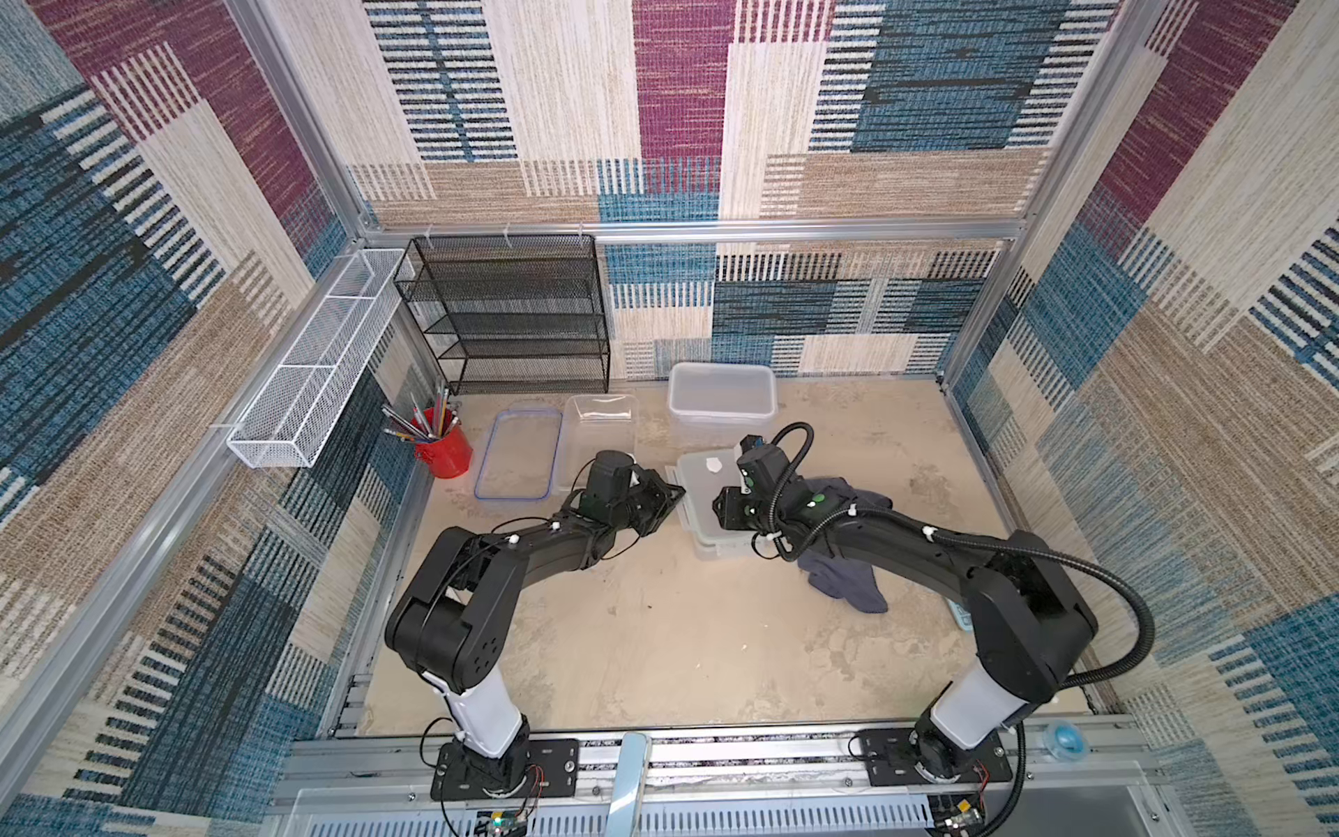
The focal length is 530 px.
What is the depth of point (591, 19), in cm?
71.7
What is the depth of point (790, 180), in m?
0.905
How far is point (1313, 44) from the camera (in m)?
0.536
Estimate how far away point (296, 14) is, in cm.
71.1
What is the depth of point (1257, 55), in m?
0.588
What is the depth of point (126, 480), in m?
0.545
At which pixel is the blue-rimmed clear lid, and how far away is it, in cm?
(517, 464), 111.5 cm
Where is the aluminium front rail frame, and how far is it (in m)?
(745, 780), 0.742 m
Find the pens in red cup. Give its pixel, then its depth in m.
(443, 414), 1.030 m
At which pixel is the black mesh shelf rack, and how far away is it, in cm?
(501, 312), 111.2 cm
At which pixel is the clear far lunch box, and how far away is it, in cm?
(711, 402), 105.1 cm
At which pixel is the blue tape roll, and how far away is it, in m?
(1066, 743), 0.763 m
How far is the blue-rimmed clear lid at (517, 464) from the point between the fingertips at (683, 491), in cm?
39.1
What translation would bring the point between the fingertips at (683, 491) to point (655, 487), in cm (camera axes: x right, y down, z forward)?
-4.6, -1.6, -9.6
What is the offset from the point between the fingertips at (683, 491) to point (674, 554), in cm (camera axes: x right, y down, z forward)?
-1.6, 11.8, 3.2
